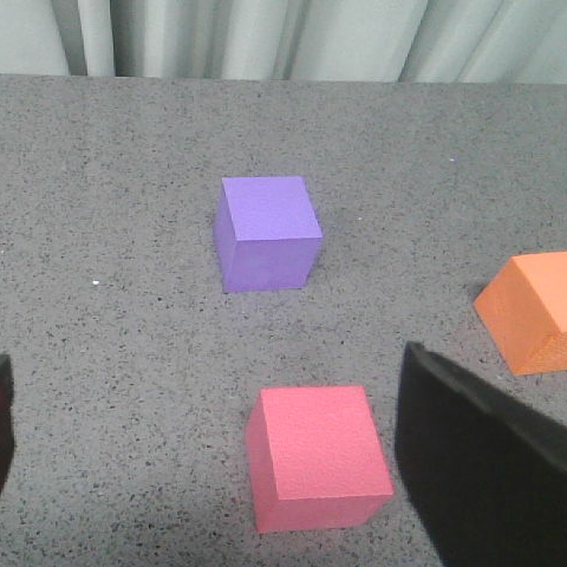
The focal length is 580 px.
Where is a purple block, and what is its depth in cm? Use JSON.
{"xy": [267, 233], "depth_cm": 38.9}
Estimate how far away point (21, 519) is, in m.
0.318
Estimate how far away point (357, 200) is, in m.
0.507
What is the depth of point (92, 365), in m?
0.381
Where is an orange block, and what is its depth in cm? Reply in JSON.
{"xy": [529, 306], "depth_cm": 38.4}
